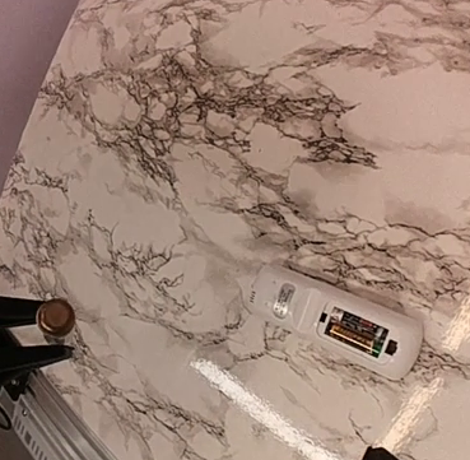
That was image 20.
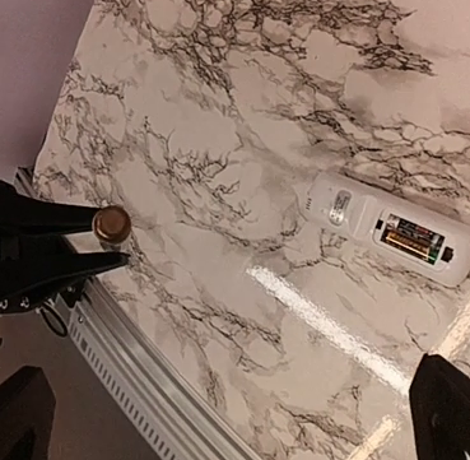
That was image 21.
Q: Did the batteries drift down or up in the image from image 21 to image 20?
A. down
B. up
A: A
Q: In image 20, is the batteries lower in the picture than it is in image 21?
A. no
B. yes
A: B
